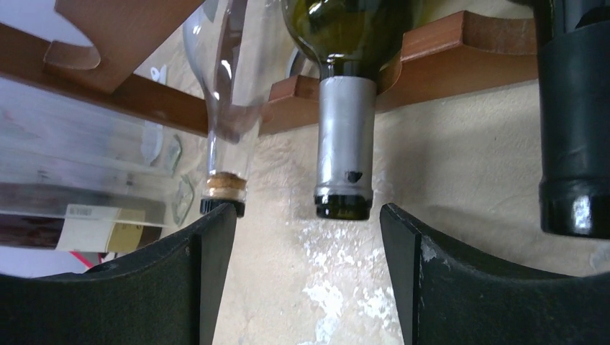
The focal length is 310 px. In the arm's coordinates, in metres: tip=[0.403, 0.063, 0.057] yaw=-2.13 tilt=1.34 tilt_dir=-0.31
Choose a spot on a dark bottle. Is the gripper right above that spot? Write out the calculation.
Dark bottle: pixel (572, 21)
Spot straight below the gripper: (366, 222)
Gap right in the image ≈ 0.109 m
Gap up in the image ≈ 0.035 m
Image right, in the arm's axes = (cos(yaw), sin(yaw)) = (cos(-2.13), sin(-2.13)) = (-0.531, -0.848)
Image up, in the arm's axes = (-sin(yaw), cos(yaw)) = (0.848, -0.531)
Move = gap right × image right + gap up × image up = 0.109 × (-0.531, -0.848) + 0.035 × (0.848, -0.531) = (-0.028, -0.111) m
Target = tip + move = (0.403, 0.063) + (-0.028, -0.111) = (0.375, -0.048) m
Distance to move = √((-0.028)² + (-0.111)²) = 0.114 m
Lined up (within 0.02 m)? 0.114 ≥ 0.02, so no
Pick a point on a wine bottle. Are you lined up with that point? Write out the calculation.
Wine bottle: pixel (346, 31)
Spot straight below the gripper: (366, 222)
Gap right in the image ≈ 0.034 m, ignoring height (the point only appears left of the landing spot because of the viewpoint)
Gap up in the image ≈ 0.079 m
Image right, in the arm's axes = (cos(yaw), sin(yaw)) = (cos(-2.13), sin(-2.13)) = (-0.531, -0.848)
Image up, in the arm's axes = (-sin(yaw), cos(yaw)) = (0.848, -0.531)
Move = gap right × image right + gap up × image up = 0.034 × (-0.531, -0.848) + 0.079 × (0.848, -0.531) = (0.049, -0.071) m
Target = tip + move = (0.403, 0.063) + (0.049, -0.071) = (0.452, -0.008) m
Distance to move = √(0.049² + (-0.071)²) = 0.086 m
Lined up (within 0.02 m)? 0.086 ≥ 0.02, so no
